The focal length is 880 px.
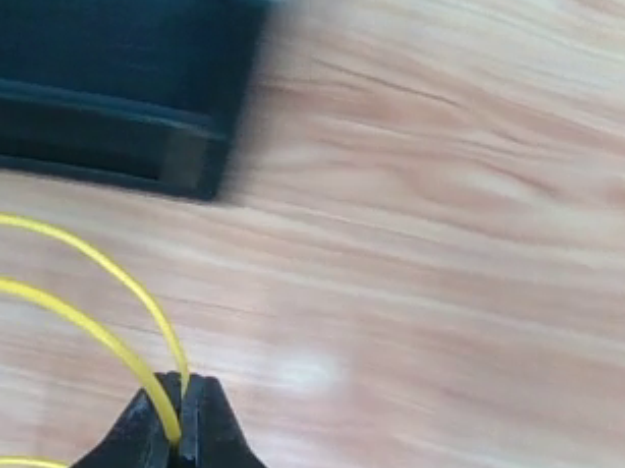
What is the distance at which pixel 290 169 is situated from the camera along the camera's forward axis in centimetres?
26.7

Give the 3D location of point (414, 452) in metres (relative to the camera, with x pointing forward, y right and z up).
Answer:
(0.271, 0.031, -0.068)

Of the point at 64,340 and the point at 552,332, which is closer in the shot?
the point at 64,340

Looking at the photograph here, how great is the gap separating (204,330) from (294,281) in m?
0.031

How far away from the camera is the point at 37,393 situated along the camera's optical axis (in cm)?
24.6

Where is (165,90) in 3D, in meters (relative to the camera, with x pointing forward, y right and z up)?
(0.254, -0.043, 0.041)

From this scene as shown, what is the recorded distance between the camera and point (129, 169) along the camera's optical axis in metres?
0.224

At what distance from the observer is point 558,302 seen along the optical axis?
284 mm

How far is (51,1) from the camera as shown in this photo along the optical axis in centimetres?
25.0

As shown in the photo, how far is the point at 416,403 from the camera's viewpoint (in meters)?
0.272

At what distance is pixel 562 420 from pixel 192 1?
172 mm

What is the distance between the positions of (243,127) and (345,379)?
0.093 meters

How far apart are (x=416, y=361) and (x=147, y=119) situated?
11.4 centimetres

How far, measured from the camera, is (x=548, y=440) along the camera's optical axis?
28.1cm

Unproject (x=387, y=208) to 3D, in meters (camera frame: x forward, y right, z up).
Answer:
(0.273, 0.022, 0.007)

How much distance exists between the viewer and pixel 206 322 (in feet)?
0.848

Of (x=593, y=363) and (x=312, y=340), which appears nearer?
(x=312, y=340)

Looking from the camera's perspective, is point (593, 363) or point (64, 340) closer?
point (64, 340)

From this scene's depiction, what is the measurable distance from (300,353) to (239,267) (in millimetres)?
32

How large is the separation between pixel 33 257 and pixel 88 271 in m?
0.016

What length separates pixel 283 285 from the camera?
0.265m
